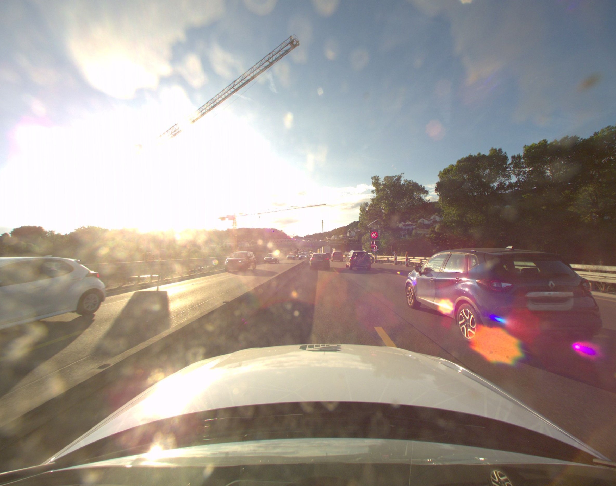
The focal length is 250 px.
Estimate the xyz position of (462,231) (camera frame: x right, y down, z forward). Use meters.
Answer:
(37.71, -2.70, 60.07)

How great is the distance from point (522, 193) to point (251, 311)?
67084 millimetres

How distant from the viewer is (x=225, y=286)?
11398mm

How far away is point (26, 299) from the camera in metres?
5.12

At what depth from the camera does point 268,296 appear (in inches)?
312

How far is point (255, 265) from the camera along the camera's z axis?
921 inches

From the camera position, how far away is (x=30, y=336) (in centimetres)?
497

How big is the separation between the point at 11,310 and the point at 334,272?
14844 mm

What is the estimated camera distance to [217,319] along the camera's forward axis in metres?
4.20

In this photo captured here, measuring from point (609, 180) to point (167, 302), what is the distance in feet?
222

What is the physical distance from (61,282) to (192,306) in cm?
278

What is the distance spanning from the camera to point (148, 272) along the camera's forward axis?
49.0 feet

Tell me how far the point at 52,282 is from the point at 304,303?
18.9 ft

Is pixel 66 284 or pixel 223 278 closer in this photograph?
pixel 66 284

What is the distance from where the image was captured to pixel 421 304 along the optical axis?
586 cm

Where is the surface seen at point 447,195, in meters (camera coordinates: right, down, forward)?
(33.41, -11.16, 59.27)

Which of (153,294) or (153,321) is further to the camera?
(153,294)

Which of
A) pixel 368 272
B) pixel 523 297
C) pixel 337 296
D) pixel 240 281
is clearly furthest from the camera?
pixel 368 272

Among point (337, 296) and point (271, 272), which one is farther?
point (271, 272)

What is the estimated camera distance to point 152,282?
530 inches

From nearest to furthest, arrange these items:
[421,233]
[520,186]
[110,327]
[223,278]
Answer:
1. [110,327]
2. [223,278]
3. [520,186]
4. [421,233]

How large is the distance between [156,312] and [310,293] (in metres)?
4.68

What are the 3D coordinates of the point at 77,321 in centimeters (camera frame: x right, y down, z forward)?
(-516, 176, 583)
